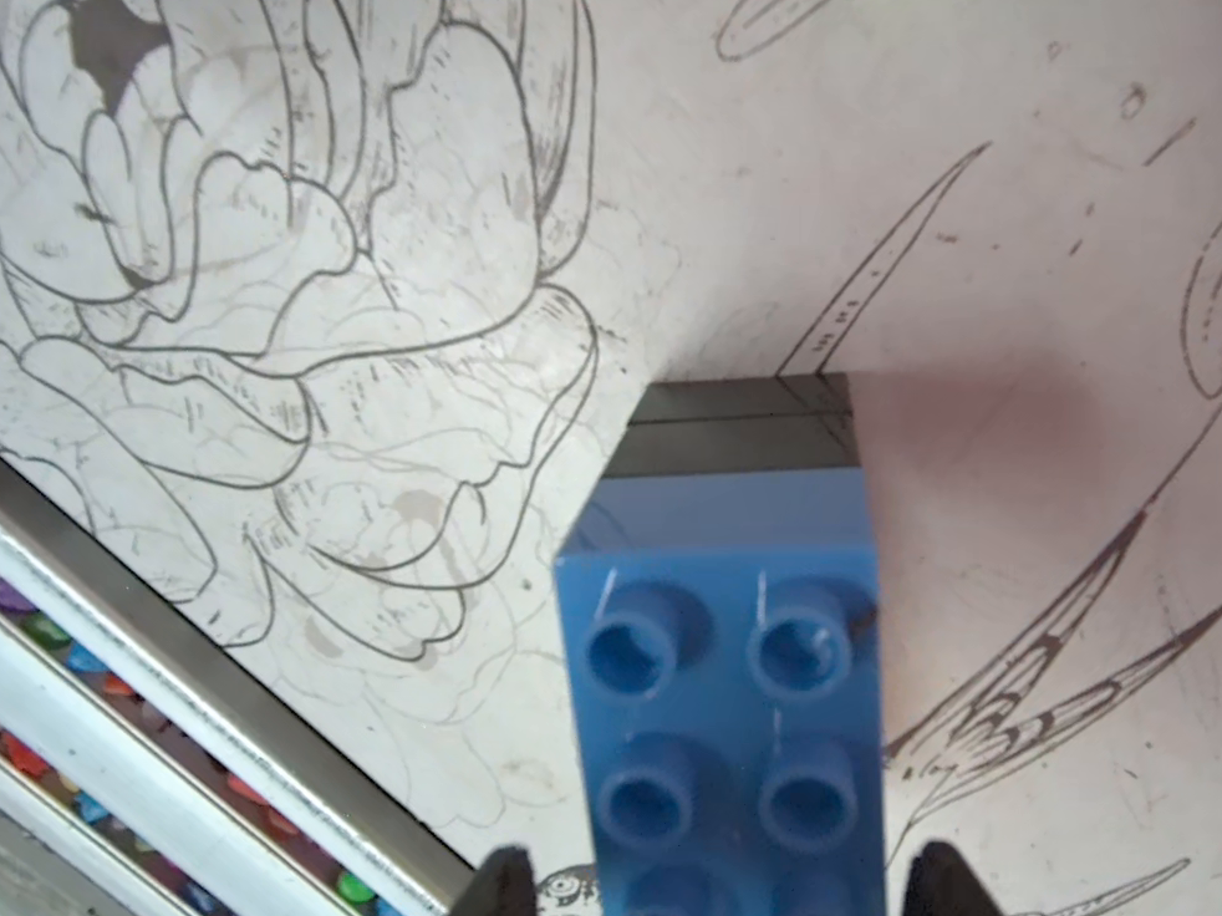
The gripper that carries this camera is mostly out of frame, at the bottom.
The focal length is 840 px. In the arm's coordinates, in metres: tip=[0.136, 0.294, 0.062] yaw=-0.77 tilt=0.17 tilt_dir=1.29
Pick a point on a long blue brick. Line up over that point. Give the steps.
Long blue brick: at (727, 719)
Going straight down, the gripper lands at: (724, 898)
Gap right in the picture ≈ 0.001 m
Gap up in the picture ≈ 0.026 m
Picture right, in the arm's axes = (cos(yaw), sin(yaw)) = (cos(-0.77), sin(-0.77)) = (0.718, -0.696)
Picture up, in the arm's axes = (-sin(yaw), cos(yaw)) = (0.696, 0.718)
Move = gap right × picture right + gap up × picture up = 0.001 × (0.718, -0.696) + 0.026 × (0.696, 0.718) = (0.019, 0.018) m
Target = tip + move = (0.136, 0.294) + (0.019, 0.018) = (0.155, 0.312) m
Distance to move = √(0.019² + 0.018²) = 0.026 m
Lined up already (within 0.02 m)? 0.026 ≥ 0.02, so no
